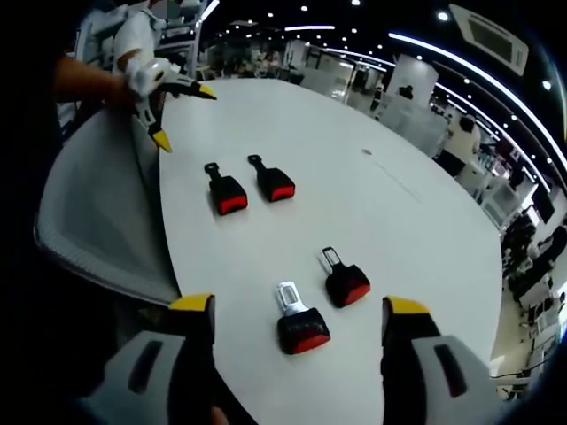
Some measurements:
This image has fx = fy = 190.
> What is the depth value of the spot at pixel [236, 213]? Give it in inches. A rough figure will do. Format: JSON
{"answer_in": 12}
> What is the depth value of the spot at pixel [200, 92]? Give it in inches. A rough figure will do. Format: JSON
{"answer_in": 10}
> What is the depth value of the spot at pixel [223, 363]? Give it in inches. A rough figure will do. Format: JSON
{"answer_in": 6}
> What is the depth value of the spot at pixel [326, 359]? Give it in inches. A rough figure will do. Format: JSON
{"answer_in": 7}
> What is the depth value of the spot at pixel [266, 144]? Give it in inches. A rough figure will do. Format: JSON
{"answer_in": 18}
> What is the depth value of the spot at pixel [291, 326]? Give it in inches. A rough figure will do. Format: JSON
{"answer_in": 7}
